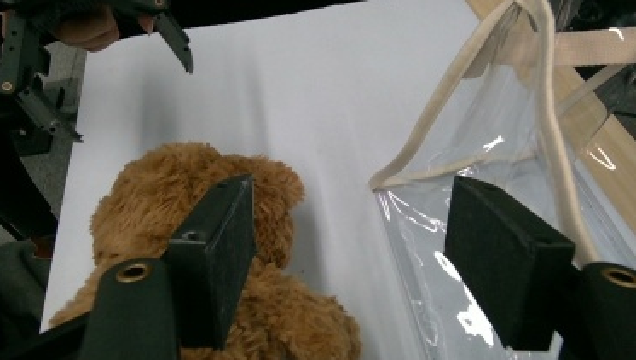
Which of the point at (481, 278) and the point at (348, 267) is at the greater distance from the camera? Answer: point at (348, 267)
Which of the point at (566, 260) and the point at (468, 232) is at the greater distance from the camera? Answer: point at (468, 232)
Which of the point at (606, 231) and the point at (577, 137) is at the greater distance from the camera? Answer: point at (577, 137)
Judge whether the point at (292, 128) lies more than 170 mm away from the camera. Answer yes or no. Answer: Yes.
